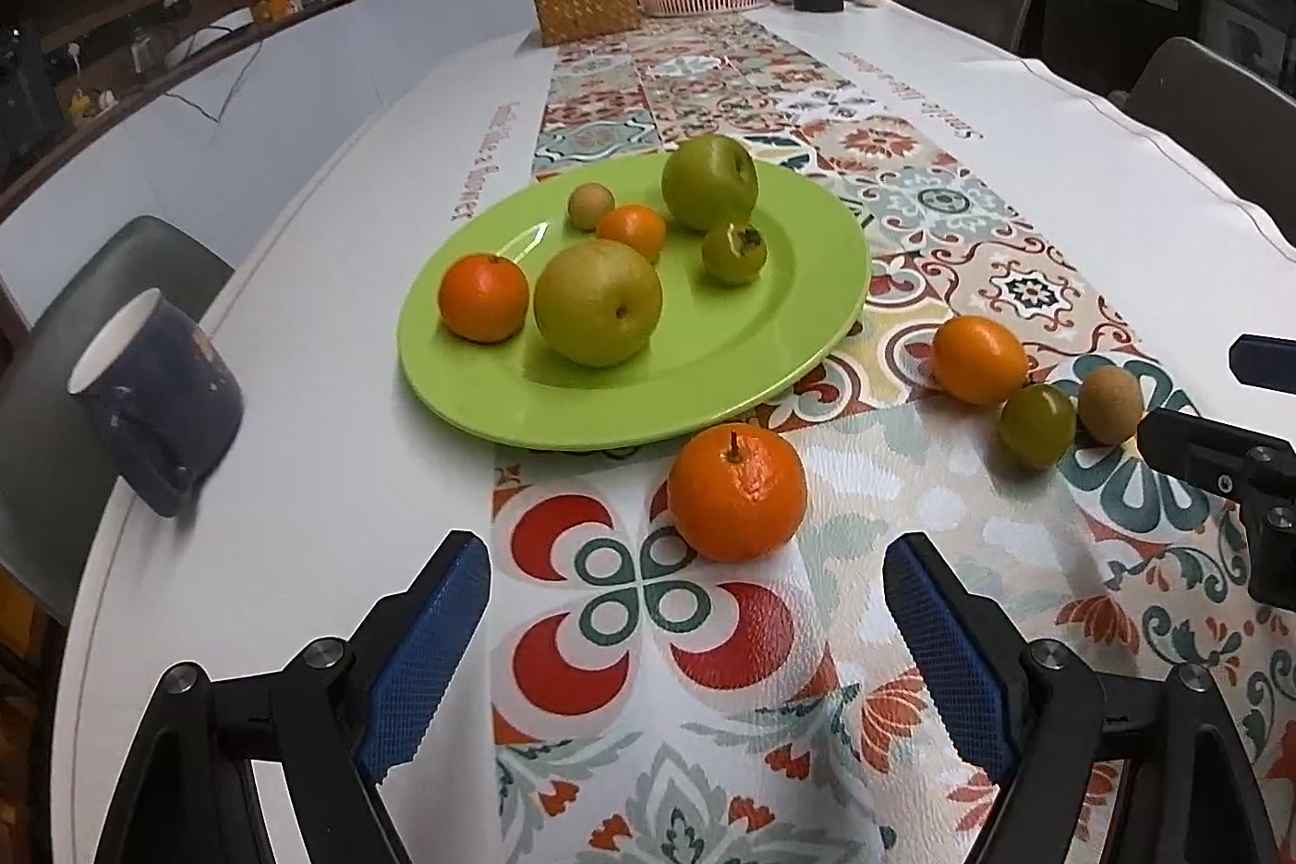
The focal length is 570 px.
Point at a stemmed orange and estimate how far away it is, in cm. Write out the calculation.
Location: (737, 492)
Edge pixels: (673, 520), (802, 463)
Size in pixels = √((802 − 673)² + (520 − 463)²) = 141 px
True size ≈ 4.0 cm
Distance from the camera = focal length × true size ÷ size in pixels = 570 × 4.0 ÷ 141 = 16.2 cm
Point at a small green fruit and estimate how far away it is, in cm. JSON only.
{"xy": [1037, 424], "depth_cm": 16.2}
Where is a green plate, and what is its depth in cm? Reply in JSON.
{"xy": [749, 367], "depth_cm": 20.2}
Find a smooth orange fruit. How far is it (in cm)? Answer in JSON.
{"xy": [980, 359], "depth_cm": 18.1}
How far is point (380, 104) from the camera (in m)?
1.620
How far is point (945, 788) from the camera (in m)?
0.112
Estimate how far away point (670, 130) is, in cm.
41.8
